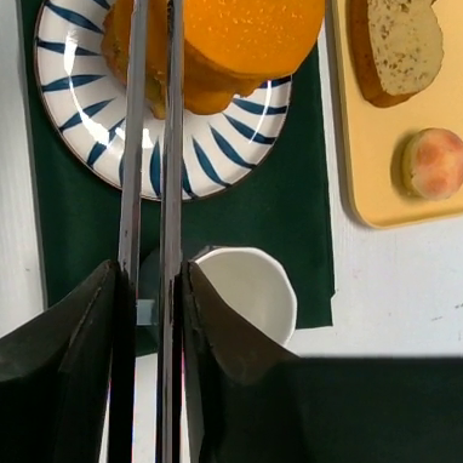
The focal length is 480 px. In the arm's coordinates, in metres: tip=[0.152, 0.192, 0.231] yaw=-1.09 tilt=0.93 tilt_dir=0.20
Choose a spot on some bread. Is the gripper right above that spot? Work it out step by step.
Bread: pixel (396, 36)
Where the gripper would land: (62, 240)
Gap right in the image ≈ 0.285 m
Gap up in the image ≈ 0.178 m
Image right, in the arm's axes = (cos(yaw), sin(yaw)) = (cos(-1.09), sin(-1.09)) = (0.462, -0.887)
Image up, in the arm's axes = (-sin(yaw), cos(yaw)) = (0.887, 0.462)
Move = gap right * image right + gap up * image up = 0.285 * (0.462, -0.887) + 0.178 * (0.887, 0.462) = (0.290, -0.171) m
Goal = tip + move = (0.152, 0.192) + (0.290, -0.171) = (0.442, 0.021) m
Distance to move = sqrt(0.290^2 + (-0.171)^2) = 0.337 m
Lined up (within 0.02 m)? 0.337 >= 0.02, so no
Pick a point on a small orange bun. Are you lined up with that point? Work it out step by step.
Small orange bun: pixel (434, 160)
Where the gripper would land: (62, 240)
Gap right in the image ≈ 0.323 m
Gap up in the image ≈ 0.070 m
Image right, in the arm's axes = (cos(yaw), sin(yaw)) = (cos(-1.09), sin(-1.09)) = (0.462, -0.887)
Image up, in the arm's axes = (-sin(yaw), cos(yaw)) = (0.887, 0.462)
Move = gap right * image right + gap up * image up = 0.323 * (0.462, -0.887) + 0.070 * (0.887, 0.462) = (0.211, -0.254) m
Goal = tip + move = (0.152, 0.192) + (0.211, -0.254) = (0.363, -0.062) m
Distance to move = sqrt(0.211^2 + (-0.254)^2) = 0.330 m
Lined up (within 0.02 m)? 0.330 >= 0.02, so no
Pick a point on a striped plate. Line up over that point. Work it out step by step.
Striped plate: pixel (224, 144)
Where the gripper would land: (62, 240)
Gap right in the image ≈ 0.124 m
Gap up in the image ≈ 0.075 m
Image right, in the arm's axes = (cos(yaw), sin(yaw)) = (cos(-1.09), sin(-1.09)) = (0.462, -0.887)
Image up, in the arm's axes = (-sin(yaw), cos(yaw)) = (0.887, 0.462)
Move = gap right * image right + gap up * image up = 0.124 * (0.462, -0.887) + 0.075 * (0.887, 0.462) = (0.124, -0.075) m
Goal = tip + move = (0.152, 0.192) + (0.124, -0.075) = (0.276, 0.117) m
Distance to move = sqrt(0.124^2 + (-0.075)^2) = 0.145 m
Already lined up (within 0.02 m)? 0.145 >= 0.02, so no
